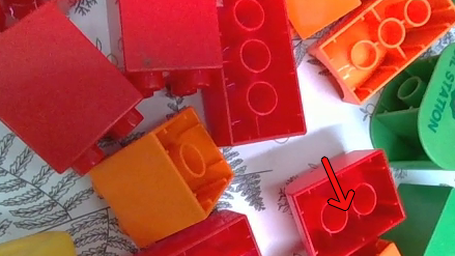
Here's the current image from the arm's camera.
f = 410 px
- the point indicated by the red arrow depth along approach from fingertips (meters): 0.055
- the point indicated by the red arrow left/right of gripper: right
